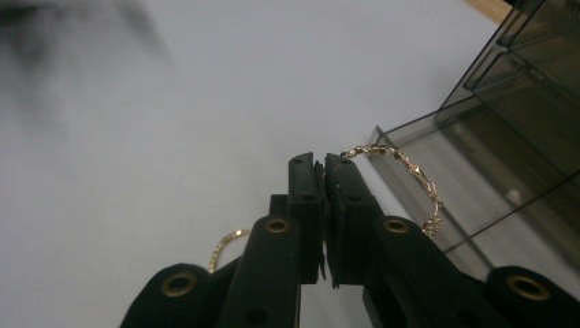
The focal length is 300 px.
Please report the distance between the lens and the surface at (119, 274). 153 millimeters
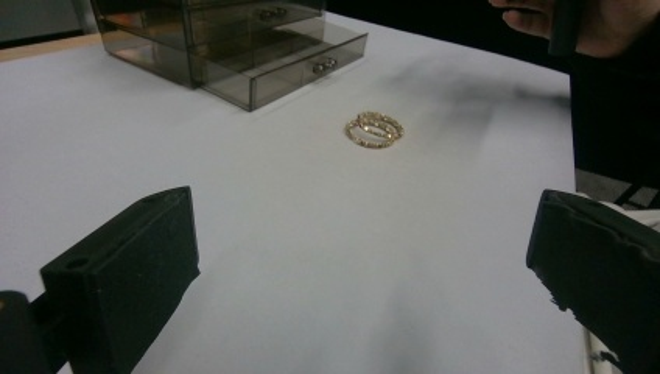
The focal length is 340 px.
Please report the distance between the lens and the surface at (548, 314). 172 millimeters
